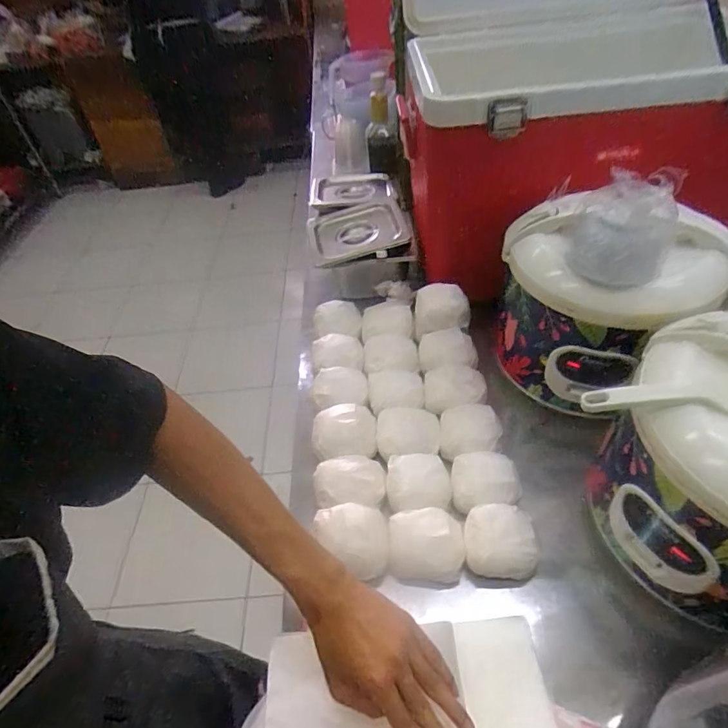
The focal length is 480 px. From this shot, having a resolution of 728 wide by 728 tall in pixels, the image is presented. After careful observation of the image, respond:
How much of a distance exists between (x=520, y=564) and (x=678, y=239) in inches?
15.63

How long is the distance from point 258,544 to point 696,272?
56.0 cm

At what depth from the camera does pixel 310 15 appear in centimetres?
202.8

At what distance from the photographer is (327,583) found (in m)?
0.420

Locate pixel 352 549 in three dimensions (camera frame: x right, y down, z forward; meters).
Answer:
(-0.012, 0.204, 0.527)

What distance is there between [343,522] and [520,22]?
2.933ft

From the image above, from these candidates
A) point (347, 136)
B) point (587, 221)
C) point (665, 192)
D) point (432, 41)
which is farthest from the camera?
point (347, 136)

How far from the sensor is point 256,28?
2215 mm

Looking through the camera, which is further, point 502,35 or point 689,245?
point 502,35

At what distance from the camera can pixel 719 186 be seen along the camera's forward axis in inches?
27.51

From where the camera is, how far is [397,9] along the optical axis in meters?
0.876

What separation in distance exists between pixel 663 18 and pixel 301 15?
1.789m

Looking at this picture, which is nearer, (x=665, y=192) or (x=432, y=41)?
(x=665, y=192)

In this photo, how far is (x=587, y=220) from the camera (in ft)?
1.705

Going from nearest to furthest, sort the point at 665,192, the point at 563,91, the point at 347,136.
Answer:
the point at 665,192
the point at 563,91
the point at 347,136

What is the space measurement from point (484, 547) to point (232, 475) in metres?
0.289

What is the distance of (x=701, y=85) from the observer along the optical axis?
0.580m

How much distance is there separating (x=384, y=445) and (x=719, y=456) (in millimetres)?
355

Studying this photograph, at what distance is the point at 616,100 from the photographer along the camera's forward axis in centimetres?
59.9

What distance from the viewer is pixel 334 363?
2.471ft

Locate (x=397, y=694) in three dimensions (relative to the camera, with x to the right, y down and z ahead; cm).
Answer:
(2.7, 26.6, 38.4)

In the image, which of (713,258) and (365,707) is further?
(713,258)

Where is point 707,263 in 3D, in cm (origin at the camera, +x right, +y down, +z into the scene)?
(39.3, -11.5, 54.7)
